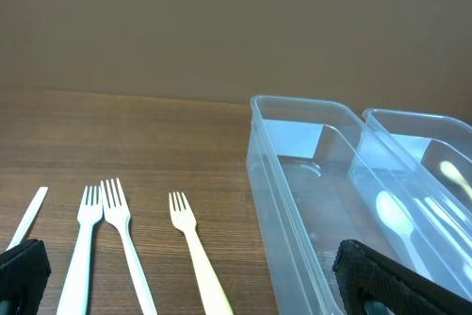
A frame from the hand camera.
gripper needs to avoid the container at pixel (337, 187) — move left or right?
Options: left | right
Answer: left
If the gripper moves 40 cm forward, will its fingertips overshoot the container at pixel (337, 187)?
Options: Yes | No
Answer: Yes
